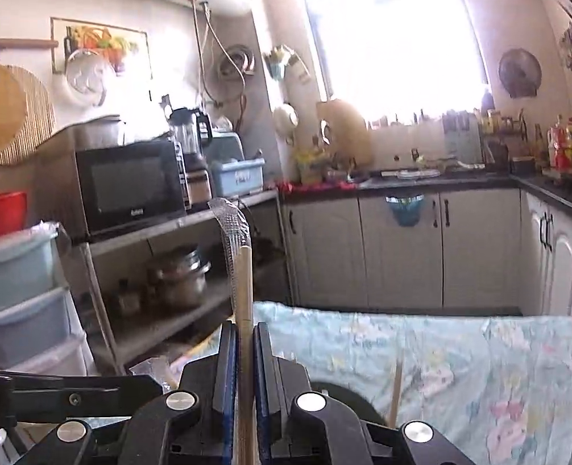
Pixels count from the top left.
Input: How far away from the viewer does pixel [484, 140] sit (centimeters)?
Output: About 179.3 cm.
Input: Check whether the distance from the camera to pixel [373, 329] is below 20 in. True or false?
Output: False.
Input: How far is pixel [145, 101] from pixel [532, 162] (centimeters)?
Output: About 200.5 cm.
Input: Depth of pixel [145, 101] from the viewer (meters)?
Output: About 1.548 m.
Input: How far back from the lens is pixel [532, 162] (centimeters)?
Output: About 146.7 cm.
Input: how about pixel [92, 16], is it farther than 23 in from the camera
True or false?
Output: True.
